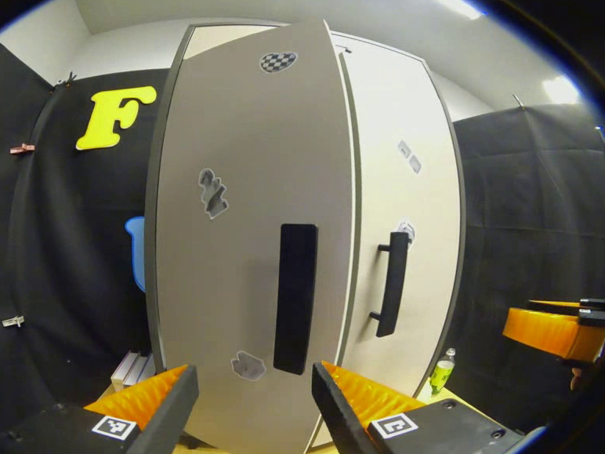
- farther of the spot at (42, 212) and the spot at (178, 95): spot at (42, 212)
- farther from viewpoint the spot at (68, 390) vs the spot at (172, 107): spot at (68, 390)
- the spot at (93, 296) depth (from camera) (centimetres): 62.4
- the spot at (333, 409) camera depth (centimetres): 8.9
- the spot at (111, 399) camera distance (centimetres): 6.2
